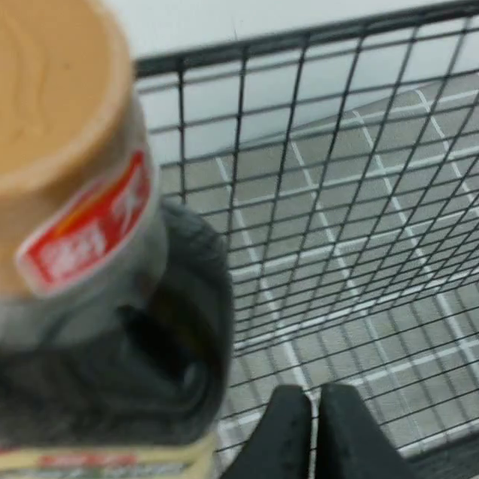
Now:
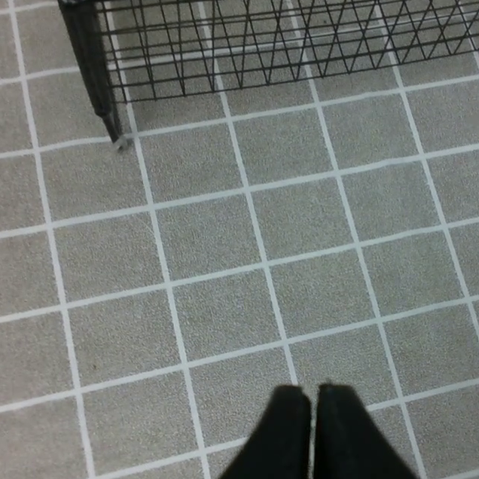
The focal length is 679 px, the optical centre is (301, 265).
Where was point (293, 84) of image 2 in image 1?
out of view
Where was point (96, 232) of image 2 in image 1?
out of view
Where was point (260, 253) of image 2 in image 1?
out of view
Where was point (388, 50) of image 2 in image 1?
out of view
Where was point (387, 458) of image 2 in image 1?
on the gripper
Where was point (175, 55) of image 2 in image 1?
out of view
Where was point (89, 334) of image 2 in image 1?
out of view
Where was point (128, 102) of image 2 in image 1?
out of view
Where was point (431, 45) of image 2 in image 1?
out of view
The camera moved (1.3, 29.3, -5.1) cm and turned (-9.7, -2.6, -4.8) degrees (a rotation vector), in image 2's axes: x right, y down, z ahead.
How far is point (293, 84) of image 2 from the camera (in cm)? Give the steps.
Same point in image 1: out of view, so can't triangulate
Estimated depth: about 36.1 cm
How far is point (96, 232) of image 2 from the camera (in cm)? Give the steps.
Same point in image 1: out of view, so can't triangulate
Estimated depth: about 32.6 cm
